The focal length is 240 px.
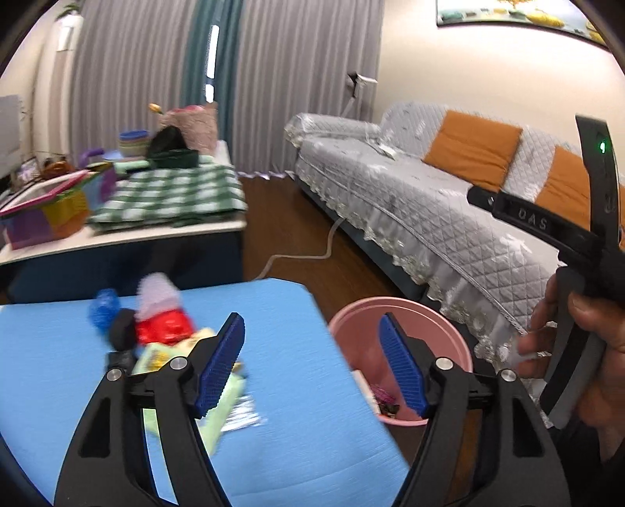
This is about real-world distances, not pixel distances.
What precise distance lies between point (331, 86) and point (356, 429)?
95.20 inches

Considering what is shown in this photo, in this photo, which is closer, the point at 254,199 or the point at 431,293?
the point at 431,293

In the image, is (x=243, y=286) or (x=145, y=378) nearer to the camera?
(x=145, y=378)

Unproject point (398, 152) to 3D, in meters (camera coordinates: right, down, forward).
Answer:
(0.573, -0.684, 1.433)

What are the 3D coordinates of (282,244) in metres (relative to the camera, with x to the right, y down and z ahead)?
(-0.138, -0.044, 1.082)

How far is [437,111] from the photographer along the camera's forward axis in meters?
1.210

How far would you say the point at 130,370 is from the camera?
0.602ft

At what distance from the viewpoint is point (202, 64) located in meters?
1.337

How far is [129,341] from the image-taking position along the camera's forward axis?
0.212 metres

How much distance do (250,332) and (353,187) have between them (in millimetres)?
837

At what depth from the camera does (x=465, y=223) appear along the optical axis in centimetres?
51.9

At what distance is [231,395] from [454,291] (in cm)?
58.8

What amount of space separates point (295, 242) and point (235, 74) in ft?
5.215

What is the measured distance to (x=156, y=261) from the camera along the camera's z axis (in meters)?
0.296

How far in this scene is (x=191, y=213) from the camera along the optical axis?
30.2 cm

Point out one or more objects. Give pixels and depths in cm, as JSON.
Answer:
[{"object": "red packet", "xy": [165, 327], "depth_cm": 23.4}, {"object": "blue mat", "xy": [297, 374], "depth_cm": 25.1}, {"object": "pink bin", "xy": [354, 343], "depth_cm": 43.9}, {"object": "silver wrapper", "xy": [242, 415], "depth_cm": 19.4}]

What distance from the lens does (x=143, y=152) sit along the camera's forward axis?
0.602m

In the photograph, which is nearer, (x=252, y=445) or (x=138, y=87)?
(x=252, y=445)
